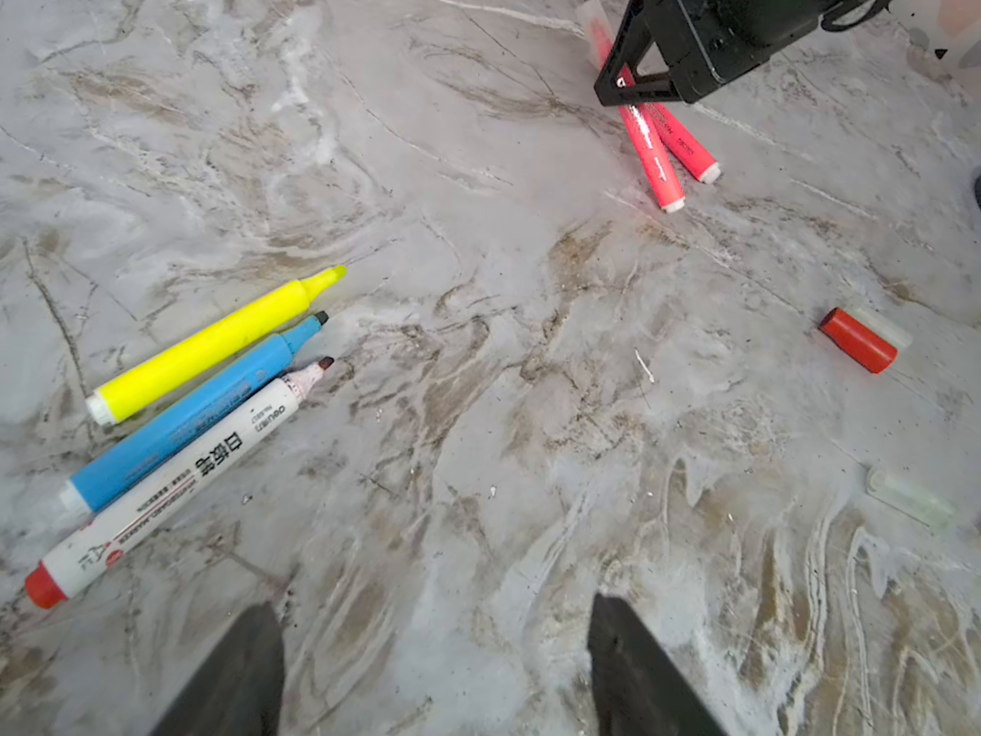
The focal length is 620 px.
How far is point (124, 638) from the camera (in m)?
0.212
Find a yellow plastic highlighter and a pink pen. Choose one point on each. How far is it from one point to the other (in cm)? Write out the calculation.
Yellow plastic highlighter: pixel (136, 388), depth ≈ 24.6 cm
Pink pen: pixel (669, 128), depth ≈ 42.8 cm
Gap across the image ≈ 31.1 cm
Depth gap = 42.8 − 24.6 = 18.2 cm
Straight-line distance = √(gap across the image² + depth gap²) = √(31.1² + 18.2²) = 36.0 cm
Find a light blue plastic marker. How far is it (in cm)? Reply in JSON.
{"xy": [130, 460], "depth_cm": 23.1}
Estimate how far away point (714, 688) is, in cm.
24.7
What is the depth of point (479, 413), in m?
0.289
